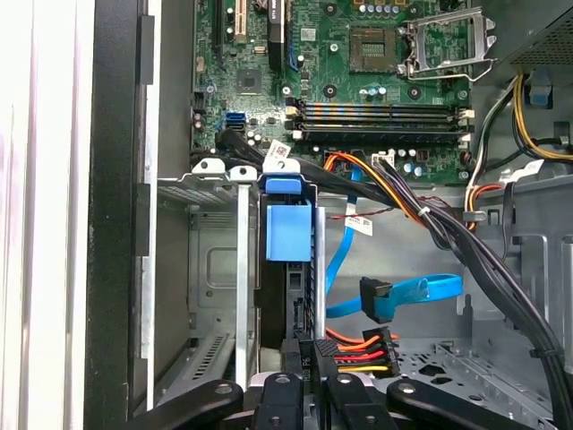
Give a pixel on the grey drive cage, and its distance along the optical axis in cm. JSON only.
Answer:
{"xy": [219, 270], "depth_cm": 31.9}

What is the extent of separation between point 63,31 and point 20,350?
0.974 ft

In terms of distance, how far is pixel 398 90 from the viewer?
0.31m

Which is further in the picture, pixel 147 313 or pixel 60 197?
pixel 60 197

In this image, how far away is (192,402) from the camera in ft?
0.33

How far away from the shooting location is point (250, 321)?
0.555 ft

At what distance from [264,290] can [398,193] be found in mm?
134

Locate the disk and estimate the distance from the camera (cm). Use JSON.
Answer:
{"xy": [289, 235], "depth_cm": 16.5}

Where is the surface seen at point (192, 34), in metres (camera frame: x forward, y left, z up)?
(0.307, 0.080, 0.161)

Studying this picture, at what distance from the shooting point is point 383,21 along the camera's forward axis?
0.32 meters

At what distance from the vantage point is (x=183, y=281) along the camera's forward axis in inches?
11.41

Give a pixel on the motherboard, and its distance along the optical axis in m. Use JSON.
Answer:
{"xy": [358, 63], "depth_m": 0.312}

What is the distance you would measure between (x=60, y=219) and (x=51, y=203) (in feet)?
0.05

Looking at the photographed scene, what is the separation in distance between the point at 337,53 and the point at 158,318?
261mm

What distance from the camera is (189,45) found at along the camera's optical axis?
29.8cm

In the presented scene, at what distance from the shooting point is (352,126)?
0.943 feet

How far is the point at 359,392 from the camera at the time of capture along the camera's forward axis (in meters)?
0.10

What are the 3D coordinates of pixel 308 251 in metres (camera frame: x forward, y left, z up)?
(0.166, -0.011, -0.015)

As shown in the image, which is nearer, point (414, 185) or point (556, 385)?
point (556, 385)

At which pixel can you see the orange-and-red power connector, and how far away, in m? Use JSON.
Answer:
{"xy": [384, 352], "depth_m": 0.177}

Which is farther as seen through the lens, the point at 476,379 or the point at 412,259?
the point at 412,259
